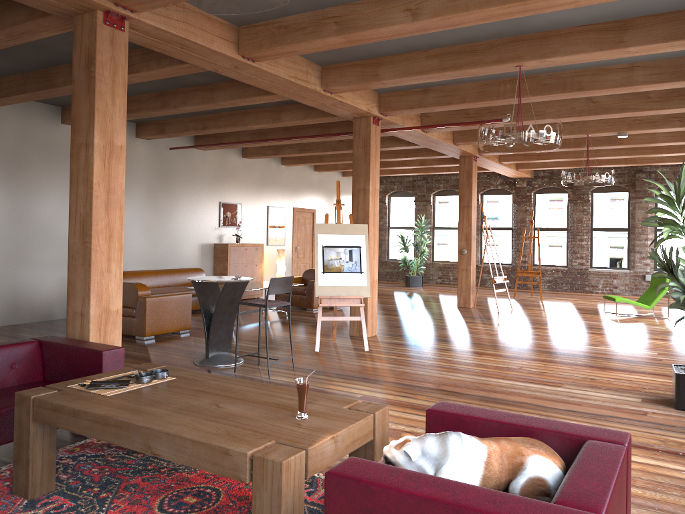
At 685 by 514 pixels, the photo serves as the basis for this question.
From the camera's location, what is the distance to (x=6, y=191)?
8.73 meters

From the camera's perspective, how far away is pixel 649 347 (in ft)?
26.0

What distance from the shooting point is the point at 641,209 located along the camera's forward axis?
48.5 ft

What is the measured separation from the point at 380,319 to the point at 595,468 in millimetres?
8040

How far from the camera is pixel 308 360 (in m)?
6.67

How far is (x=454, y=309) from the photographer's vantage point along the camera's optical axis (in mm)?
11719

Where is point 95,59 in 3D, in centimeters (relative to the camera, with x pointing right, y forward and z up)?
(-186, 447, 128)

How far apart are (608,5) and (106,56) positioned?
4.11 m

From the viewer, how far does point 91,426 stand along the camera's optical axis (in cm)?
279

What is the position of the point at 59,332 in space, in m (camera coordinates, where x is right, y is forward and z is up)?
(-3.91, 8.19, -1.43)

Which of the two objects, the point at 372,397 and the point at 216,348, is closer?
the point at 372,397

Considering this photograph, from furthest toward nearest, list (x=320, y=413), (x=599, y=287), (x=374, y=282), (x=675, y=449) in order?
(x=599, y=287), (x=374, y=282), (x=675, y=449), (x=320, y=413)

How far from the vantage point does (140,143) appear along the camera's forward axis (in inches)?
427

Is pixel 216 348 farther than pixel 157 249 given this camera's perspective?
No

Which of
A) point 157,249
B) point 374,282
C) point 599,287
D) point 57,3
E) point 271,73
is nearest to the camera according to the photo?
point 57,3

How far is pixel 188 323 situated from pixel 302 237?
718 centimetres

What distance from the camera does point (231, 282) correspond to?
6312 mm

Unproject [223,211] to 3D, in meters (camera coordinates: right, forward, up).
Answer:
(-2.56, 12.71, 0.38)

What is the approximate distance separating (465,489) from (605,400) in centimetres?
389

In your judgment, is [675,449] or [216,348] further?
[216,348]

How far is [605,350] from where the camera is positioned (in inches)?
300

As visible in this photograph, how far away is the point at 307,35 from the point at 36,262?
628 cm

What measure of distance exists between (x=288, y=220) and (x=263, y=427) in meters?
12.3
